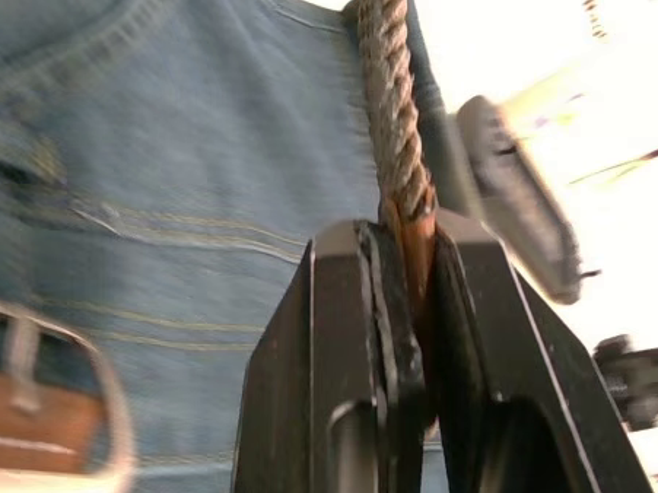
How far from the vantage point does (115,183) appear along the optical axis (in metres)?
0.181

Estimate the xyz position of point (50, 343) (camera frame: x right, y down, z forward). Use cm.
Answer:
(-6.6, 2.3, 13.7)

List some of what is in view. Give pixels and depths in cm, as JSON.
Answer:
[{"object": "buckle", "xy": [9, 400], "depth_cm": 11.7}]

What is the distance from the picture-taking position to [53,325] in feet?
0.454

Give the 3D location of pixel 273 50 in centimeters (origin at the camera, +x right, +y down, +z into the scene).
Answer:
(-2.8, -10.0, 29.4)

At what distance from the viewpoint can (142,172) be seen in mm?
192

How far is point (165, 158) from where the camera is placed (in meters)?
0.204

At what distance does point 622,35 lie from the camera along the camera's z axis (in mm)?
520

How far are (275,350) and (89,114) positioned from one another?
0.147 m

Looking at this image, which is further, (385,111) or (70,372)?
(70,372)

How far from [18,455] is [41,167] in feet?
0.265

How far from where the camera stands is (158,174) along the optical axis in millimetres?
197

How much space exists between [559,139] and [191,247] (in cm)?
45.7

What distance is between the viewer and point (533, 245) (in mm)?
491

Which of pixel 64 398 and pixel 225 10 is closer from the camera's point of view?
pixel 64 398

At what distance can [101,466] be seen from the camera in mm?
125

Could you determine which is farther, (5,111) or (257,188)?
(257,188)
